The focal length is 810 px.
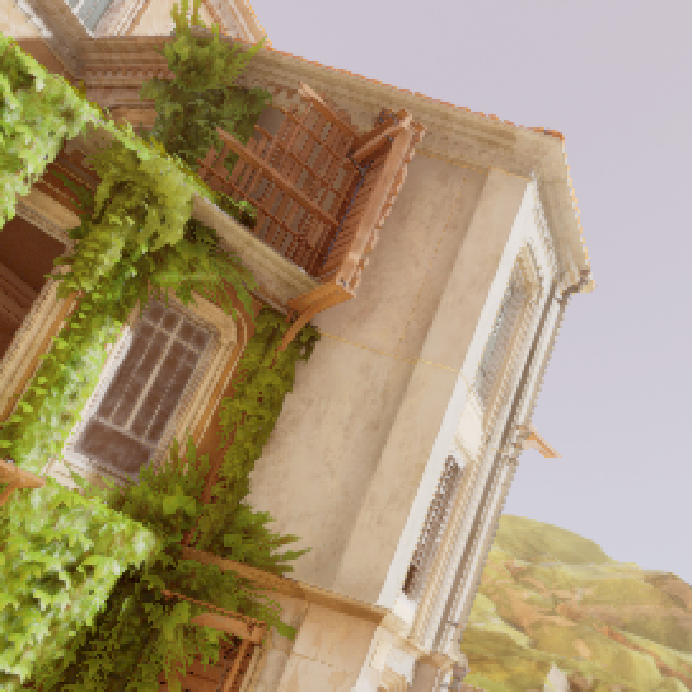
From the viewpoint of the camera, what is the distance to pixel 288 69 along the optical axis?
15337 millimetres

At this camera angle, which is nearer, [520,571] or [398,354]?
[398,354]

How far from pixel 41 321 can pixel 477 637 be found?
566 inches

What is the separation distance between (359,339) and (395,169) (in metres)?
2.65

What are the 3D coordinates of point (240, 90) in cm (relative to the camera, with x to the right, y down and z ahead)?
(-157, -413, 1540)

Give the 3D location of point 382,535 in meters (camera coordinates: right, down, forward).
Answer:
(0.57, 2.74, 11.43)

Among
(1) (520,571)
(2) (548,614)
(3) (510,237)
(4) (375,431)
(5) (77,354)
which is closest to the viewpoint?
(5) (77,354)

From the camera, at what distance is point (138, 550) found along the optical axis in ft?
36.3

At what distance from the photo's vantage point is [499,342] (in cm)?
1524

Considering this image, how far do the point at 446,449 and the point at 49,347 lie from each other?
554 centimetres

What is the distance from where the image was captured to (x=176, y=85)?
1555 centimetres

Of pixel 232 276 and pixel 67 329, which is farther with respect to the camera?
pixel 232 276

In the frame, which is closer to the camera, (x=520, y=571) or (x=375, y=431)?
(x=375, y=431)

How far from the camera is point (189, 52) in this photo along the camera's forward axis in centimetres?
1555

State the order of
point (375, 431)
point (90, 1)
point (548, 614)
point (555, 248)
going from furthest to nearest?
point (548, 614) > point (90, 1) > point (555, 248) > point (375, 431)

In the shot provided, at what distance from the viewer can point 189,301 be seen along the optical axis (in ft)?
42.0

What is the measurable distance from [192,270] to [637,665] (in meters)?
18.5

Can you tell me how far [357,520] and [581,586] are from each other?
1906 centimetres

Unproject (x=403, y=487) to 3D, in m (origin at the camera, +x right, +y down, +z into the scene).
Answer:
(0.89, 2.10, 11.76)

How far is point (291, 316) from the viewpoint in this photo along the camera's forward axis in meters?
13.2

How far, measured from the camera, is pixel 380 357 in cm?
1300

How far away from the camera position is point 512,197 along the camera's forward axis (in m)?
14.1

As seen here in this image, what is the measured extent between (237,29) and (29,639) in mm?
14970
